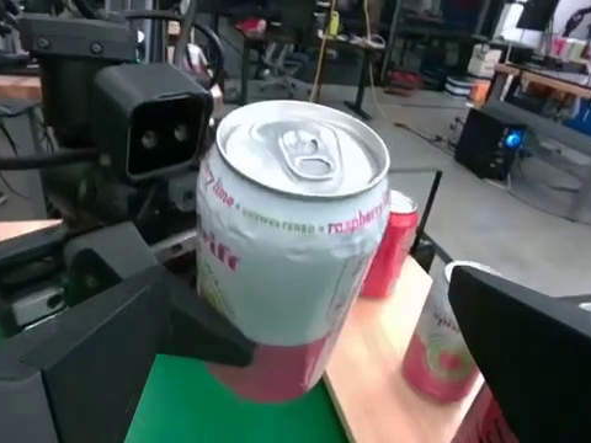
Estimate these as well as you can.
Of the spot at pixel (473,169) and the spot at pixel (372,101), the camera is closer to the spot at pixel (473,169).
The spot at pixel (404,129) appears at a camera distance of 407 centimeters.
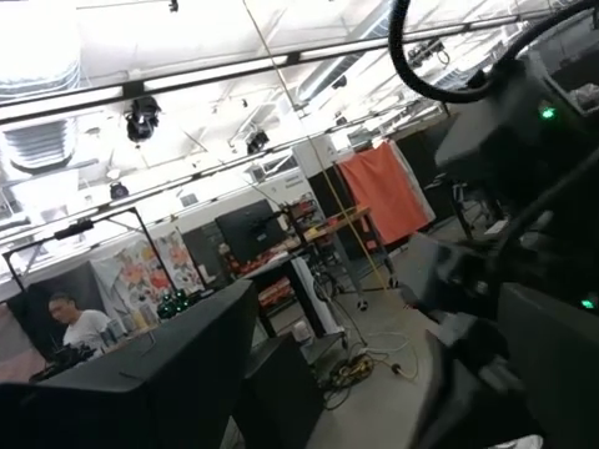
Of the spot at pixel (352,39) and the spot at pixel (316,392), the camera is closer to the spot at pixel (316,392).
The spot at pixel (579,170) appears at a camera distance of 19 centimeters.
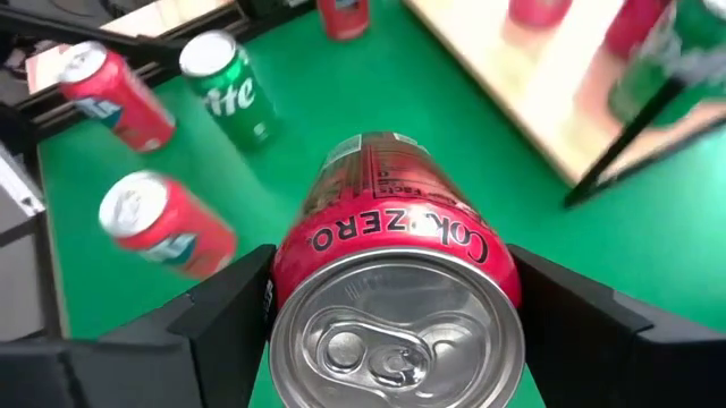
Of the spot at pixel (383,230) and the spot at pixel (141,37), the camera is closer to the spot at pixel (383,230).
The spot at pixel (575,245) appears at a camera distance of 35 centimeters.
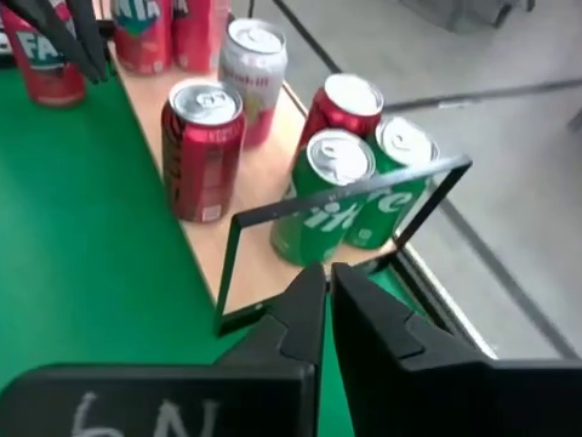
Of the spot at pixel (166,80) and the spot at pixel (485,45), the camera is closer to the spot at pixel (166,80).
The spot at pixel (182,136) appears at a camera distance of 29 centimeters.
